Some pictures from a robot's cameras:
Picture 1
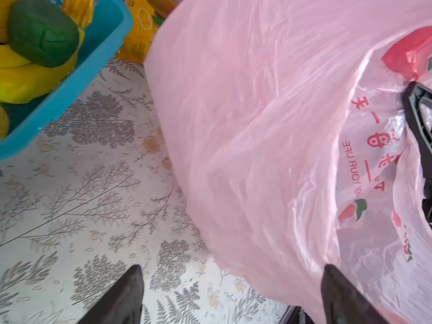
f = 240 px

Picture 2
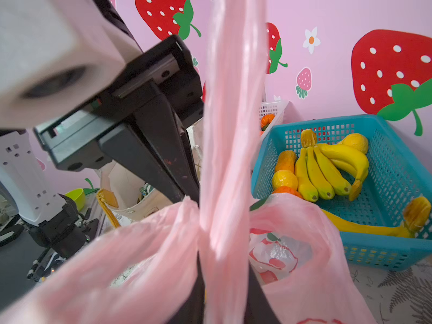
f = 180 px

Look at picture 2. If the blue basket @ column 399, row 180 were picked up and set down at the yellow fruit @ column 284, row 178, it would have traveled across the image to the left.
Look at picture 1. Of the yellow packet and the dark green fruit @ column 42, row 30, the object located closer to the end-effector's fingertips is the dark green fruit.
